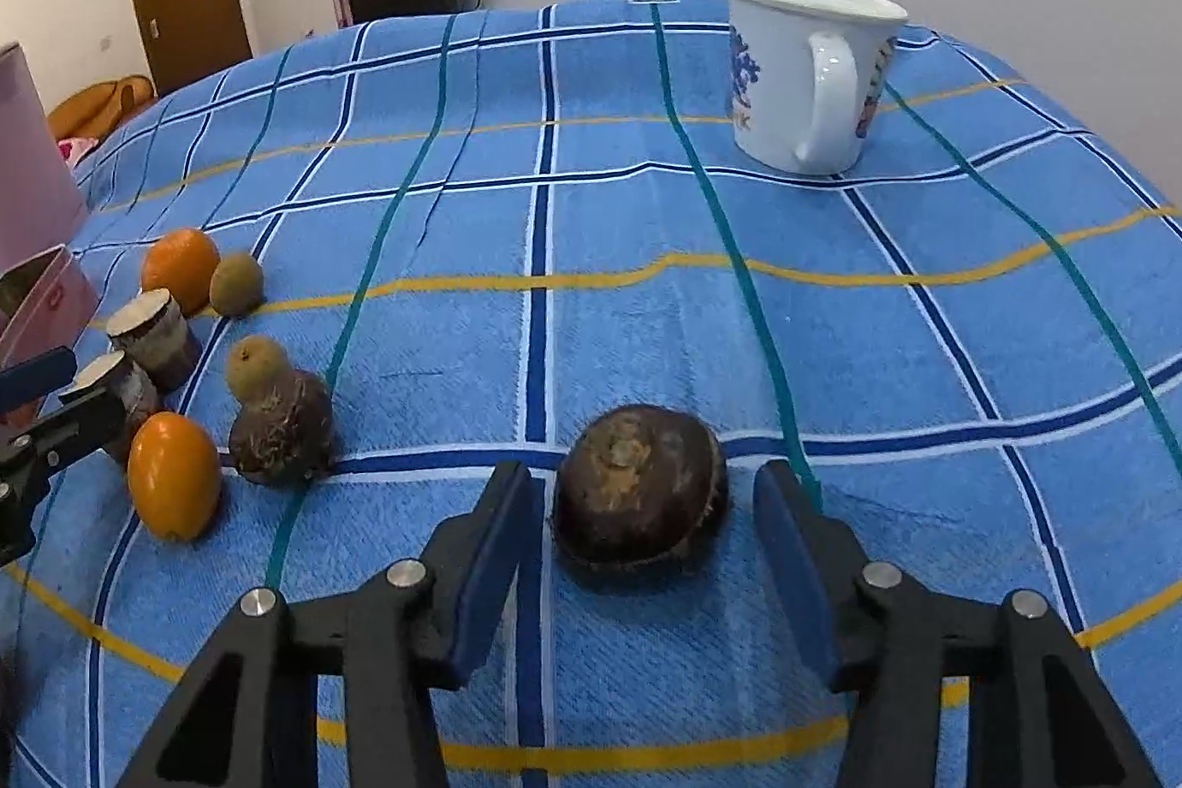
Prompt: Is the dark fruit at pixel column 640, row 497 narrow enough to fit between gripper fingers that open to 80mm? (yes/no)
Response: Yes

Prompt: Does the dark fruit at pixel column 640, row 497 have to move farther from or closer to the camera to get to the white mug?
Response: Farther

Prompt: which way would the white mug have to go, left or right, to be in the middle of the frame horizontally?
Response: Left

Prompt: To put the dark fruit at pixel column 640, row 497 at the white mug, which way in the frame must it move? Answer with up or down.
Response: Up

